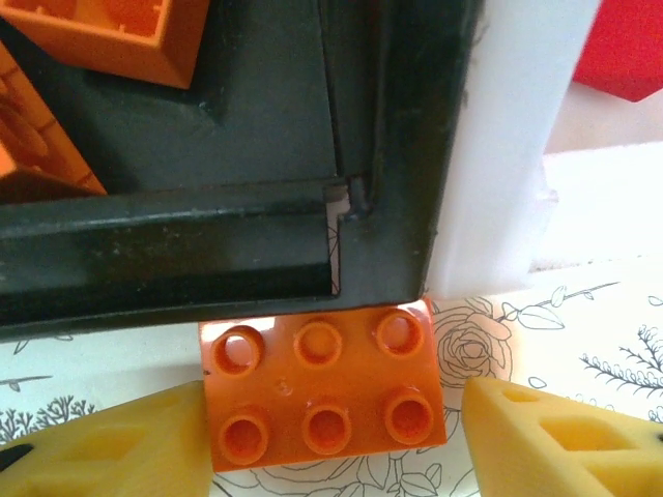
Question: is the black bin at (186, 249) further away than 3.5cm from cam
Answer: yes

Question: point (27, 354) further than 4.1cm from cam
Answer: yes

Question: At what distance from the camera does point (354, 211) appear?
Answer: 5.5cm

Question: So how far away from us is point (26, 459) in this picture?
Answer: 6.0cm

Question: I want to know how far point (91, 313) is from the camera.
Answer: 6.7cm

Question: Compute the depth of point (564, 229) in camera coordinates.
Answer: 6.1cm

